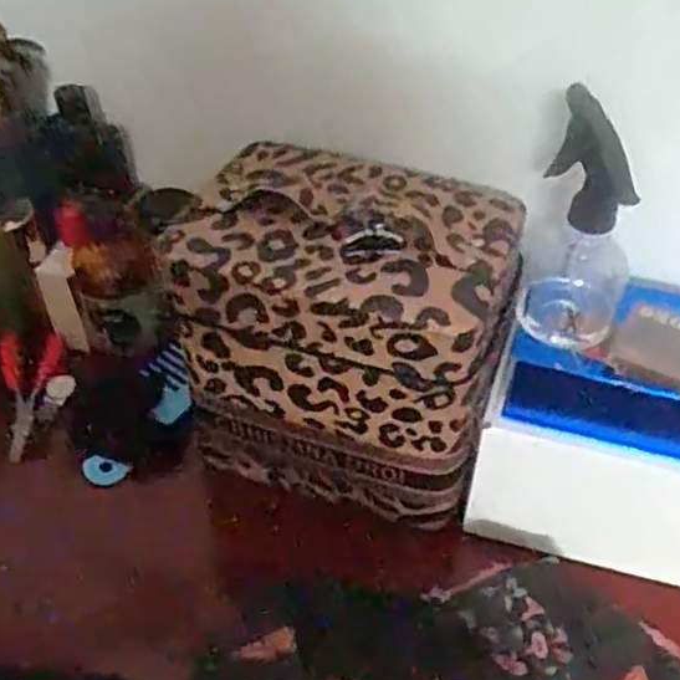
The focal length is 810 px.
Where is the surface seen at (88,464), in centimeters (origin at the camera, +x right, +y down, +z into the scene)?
(-21.9, 11.0, 71.9)

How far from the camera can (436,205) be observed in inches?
24.42

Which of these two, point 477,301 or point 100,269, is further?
point 100,269

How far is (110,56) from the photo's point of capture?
31.93 inches

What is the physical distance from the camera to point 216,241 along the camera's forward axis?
58.5cm

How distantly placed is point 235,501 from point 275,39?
41.1cm

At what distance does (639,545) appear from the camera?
631 mm

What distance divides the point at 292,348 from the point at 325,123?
0.363 m

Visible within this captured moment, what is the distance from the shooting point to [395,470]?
0.636 meters

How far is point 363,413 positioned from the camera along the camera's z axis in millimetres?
602

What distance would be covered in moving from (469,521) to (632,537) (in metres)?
0.133

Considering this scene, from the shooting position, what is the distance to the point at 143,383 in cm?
78.0

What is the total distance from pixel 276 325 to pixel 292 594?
0.964 feet

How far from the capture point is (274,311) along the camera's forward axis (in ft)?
1.844

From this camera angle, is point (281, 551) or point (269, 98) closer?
point (281, 551)

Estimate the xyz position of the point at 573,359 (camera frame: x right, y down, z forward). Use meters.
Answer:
(0.166, 0.014, 0.567)

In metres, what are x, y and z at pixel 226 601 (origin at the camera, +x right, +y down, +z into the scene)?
(-0.105, 0.244, 0.749)

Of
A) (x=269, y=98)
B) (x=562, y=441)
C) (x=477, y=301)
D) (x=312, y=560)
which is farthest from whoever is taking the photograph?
(x=269, y=98)

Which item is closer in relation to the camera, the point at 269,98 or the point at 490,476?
the point at 490,476

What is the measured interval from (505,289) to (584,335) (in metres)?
0.068

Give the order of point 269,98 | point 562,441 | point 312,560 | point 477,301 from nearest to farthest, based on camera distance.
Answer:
point 477,301
point 562,441
point 312,560
point 269,98

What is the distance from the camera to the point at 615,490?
24.07 inches

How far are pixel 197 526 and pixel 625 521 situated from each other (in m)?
0.387
